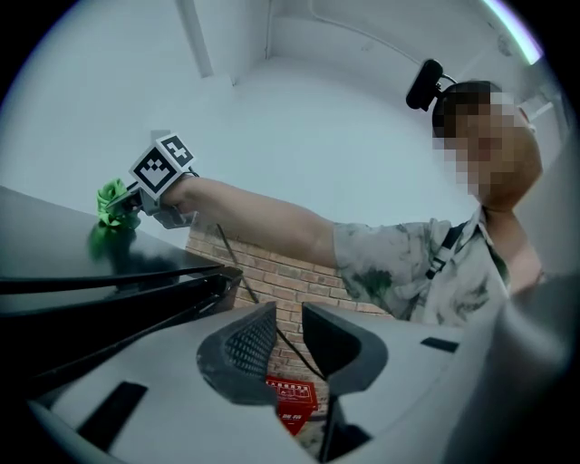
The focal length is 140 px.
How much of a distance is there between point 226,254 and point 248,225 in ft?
1.796

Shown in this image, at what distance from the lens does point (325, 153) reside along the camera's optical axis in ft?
2.076

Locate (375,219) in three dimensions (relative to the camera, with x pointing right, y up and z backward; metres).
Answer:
(0.422, 0.067, -0.615)

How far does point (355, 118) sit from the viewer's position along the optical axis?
0.710m

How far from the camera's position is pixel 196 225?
68.0 cm

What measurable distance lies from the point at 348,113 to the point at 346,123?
129 millimetres

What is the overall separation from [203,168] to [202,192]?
493 millimetres

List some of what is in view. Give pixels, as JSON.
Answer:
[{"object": "red box", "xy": [292, 399]}]

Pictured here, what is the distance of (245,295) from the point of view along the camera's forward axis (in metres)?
0.658

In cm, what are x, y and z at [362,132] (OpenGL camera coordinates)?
(45.0, 63.4, -69.1)

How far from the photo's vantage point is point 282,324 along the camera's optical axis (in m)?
0.655

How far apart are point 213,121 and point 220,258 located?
77.2cm

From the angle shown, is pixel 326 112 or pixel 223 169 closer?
pixel 223 169

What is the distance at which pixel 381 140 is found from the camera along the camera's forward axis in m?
0.704

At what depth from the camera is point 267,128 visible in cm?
62.5

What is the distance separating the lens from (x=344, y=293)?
70.9cm
